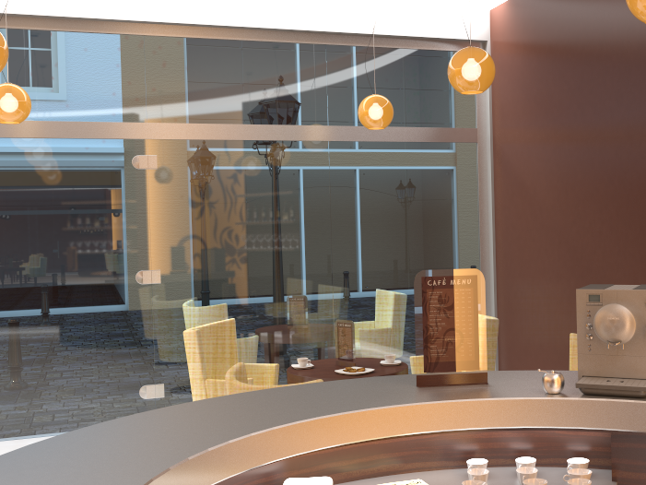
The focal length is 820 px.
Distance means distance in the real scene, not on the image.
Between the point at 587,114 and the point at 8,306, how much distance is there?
4.98 meters

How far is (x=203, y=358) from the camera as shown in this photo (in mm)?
5626

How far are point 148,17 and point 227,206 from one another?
174 cm

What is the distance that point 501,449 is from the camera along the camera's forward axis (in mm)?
2826

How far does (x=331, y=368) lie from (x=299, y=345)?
177 cm

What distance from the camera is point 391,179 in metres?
7.83

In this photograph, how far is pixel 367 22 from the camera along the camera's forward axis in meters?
7.66

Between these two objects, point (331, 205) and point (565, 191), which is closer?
point (565, 191)

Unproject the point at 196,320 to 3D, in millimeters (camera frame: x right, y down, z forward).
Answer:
(-1116, 691, 7345)

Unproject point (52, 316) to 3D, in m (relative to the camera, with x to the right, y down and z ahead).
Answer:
(-2.26, 0.62, 7.02)

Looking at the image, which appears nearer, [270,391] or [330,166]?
[270,391]

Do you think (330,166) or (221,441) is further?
(330,166)

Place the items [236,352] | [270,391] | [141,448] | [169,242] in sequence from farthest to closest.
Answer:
1. [169,242]
2. [236,352]
3. [270,391]
4. [141,448]

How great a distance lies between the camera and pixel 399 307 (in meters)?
7.86

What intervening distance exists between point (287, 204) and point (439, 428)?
5.06 metres

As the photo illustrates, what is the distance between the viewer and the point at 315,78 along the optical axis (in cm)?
762

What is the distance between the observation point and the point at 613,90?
6045mm

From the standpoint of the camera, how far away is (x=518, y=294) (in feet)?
25.0

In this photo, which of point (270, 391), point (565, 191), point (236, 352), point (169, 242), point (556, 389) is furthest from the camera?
point (169, 242)

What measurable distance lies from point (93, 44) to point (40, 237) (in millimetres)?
1694

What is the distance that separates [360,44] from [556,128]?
2046 mm

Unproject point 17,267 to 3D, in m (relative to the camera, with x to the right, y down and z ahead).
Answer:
(-2.53, 0.21, 6.94)

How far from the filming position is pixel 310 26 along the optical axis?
24.7ft
